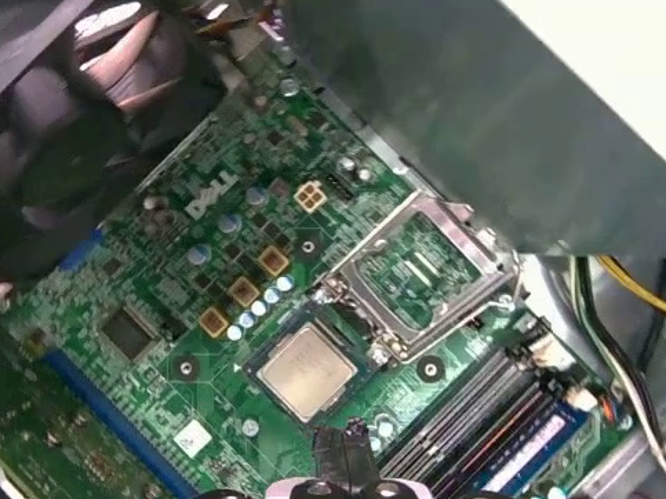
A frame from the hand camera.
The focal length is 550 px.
The image puts the motherboard located at (166, 299) at a depth of 239 mm.
The estimated depth of pixel (236, 233) from the camera is 239 mm.
From the lens, pixel (192, 275) is about 239 mm away.
The distance between the lens and pixel (170, 251) is 239 mm.
Between pixel (54, 422) and pixel (357, 268), the object deeper in the scene is pixel (357, 268).
